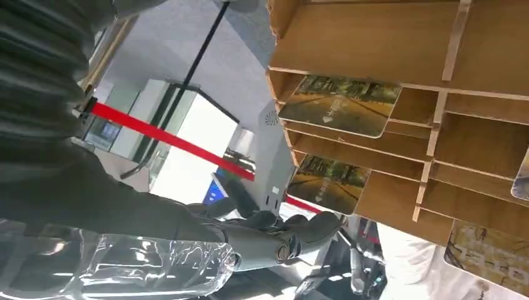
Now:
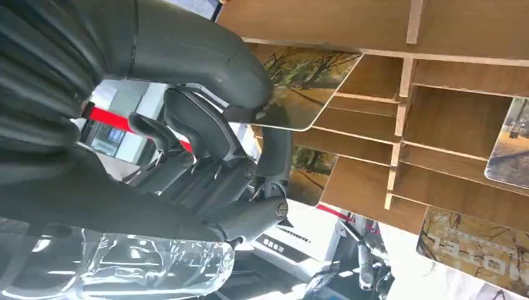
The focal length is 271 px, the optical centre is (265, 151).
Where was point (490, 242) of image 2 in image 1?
[515, 255]
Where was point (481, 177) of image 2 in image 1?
[507, 195]
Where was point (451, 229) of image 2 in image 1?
[477, 241]
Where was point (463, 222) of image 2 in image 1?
[488, 236]
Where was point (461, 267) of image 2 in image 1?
[487, 276]
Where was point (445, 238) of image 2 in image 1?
[471, 249]
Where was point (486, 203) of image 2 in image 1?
[509, 219]
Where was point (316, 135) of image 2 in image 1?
[351, 149]
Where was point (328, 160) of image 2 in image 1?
[361, 174]
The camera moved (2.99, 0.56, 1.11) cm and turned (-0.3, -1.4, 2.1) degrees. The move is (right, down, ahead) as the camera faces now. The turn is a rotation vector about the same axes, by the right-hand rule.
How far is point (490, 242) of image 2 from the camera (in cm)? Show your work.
In image 1: (515, 255)
Lens distortion: small
Without the rotation = (515, 255) rotated by (0.3, 1.4, -2.1) degrees = (531, 246)
Parallax in x = 531 − 490 = 41 px
Pixels from centre = 531 − 265 = 266 px
Depth = (focal length × move right − pixels from centre × move ahead) ÷ parallax = (271 × 2.99 − 266 × 1.11) ÷ 41 = (810.29 − 295.26) ÷ 41 = 515.03 ÷ 41 = 12.6 cm
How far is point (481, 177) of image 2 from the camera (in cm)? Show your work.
In image 1: (507, 195)
Lens distortion: small
Without the rotation = (507, 195) rotated by (0.3, 1.4, -2.1) degrees = (520, 185)
Parallax in x = 520 − 481 = 39 px
Pixels from centre = 520 − 265 = 255 px
Depth = (focal length × move right − pixels from centre × move ahead) ÷ parallax = (271 × 2.99 − 255 × 1.11) ÷ 39 = (810.29 − 283.05) ÷ 39 = 527.24 ÷ 39 = 13.5 cm
